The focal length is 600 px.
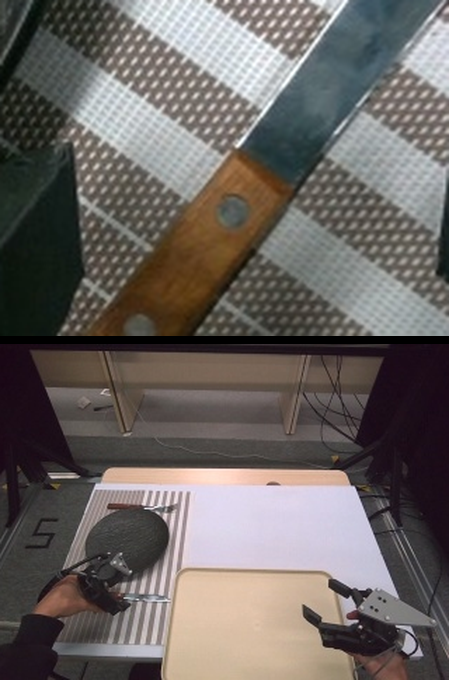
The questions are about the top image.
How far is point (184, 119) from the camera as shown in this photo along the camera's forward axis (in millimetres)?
122

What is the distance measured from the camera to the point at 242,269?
0.405ft

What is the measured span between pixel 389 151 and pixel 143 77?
52 mm

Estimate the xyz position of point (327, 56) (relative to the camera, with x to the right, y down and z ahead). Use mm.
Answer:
(20, -22, 115)

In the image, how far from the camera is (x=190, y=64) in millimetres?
121

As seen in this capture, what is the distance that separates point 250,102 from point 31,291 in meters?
0.061

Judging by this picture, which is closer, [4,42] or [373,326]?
[4,42]

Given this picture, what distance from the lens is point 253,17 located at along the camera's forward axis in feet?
0.391

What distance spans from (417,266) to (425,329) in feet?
0.042

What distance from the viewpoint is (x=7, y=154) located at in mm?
126

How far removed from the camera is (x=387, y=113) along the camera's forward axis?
0.391 feet

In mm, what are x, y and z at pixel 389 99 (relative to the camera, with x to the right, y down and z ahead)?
(33, -14, 119)

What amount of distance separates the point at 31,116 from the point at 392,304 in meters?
0.084

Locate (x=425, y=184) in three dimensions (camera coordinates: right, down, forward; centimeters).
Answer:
(4.0, 0.3, 12.0)

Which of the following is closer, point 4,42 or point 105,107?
point 4,42

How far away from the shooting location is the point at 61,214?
87mm

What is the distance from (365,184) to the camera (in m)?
0.120

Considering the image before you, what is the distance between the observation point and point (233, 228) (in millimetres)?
112

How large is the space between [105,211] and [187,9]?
0.149ft
